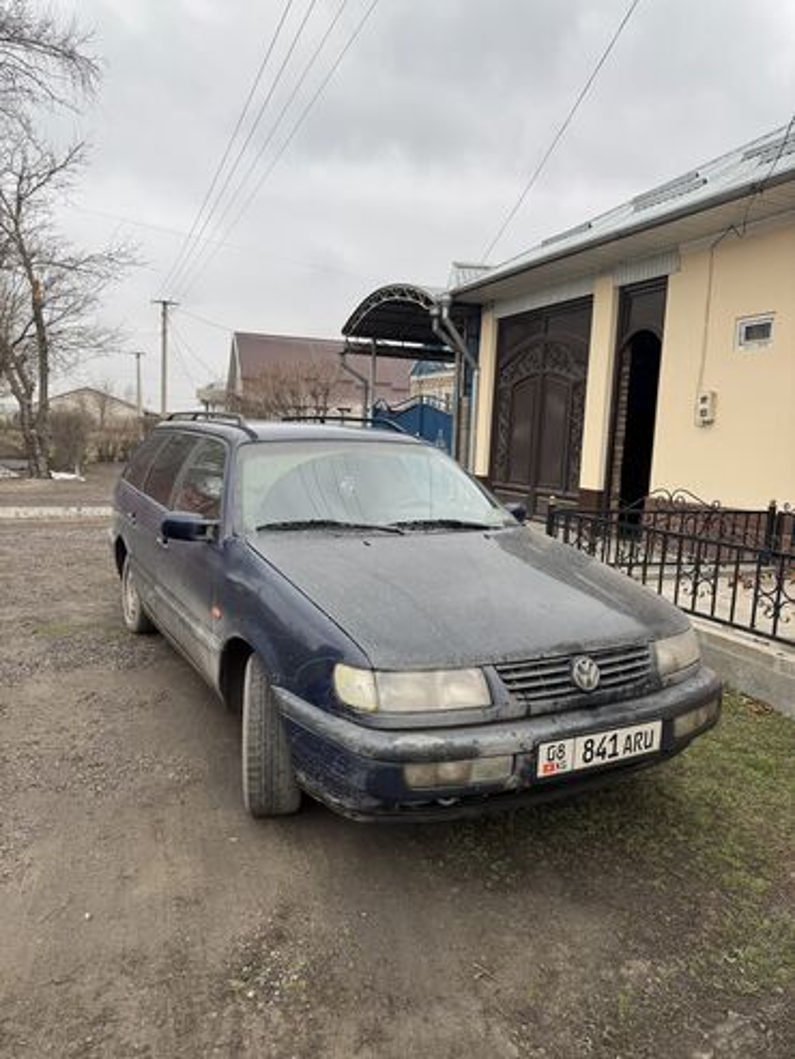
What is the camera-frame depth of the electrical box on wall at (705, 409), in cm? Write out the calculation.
Opposite edges: (706, 390), (704, 427)
Real size parallel to the image plane ≈ 38.0 cm
Apparent size = sqrt((706 - 704)^2 + (427 - 390)^2) = 37 px
Focal length ≈ 750 px
Depth = focal length * real size / apparent size = 750 * 38.0 / 37 = 770.3 cm
